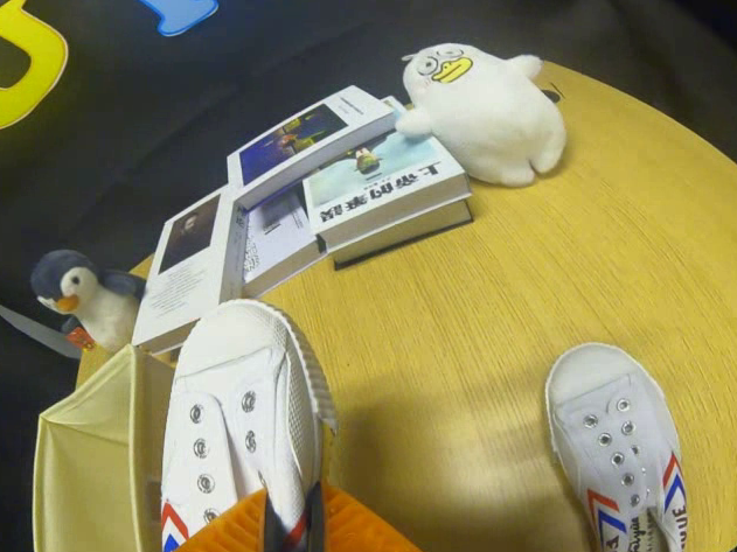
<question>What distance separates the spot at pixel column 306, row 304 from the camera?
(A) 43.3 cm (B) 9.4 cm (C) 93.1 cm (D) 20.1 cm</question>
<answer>A</answer>
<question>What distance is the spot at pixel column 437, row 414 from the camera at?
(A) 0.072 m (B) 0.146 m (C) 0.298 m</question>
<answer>C</answer>
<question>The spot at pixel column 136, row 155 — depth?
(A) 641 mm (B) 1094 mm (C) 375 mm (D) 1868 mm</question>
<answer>A</answer>
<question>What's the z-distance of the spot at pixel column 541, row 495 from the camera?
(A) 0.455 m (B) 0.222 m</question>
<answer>B</answer>
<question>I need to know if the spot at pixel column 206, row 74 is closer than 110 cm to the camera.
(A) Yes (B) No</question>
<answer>A</answer>
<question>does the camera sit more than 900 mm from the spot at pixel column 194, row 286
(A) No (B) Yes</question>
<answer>A</answer>
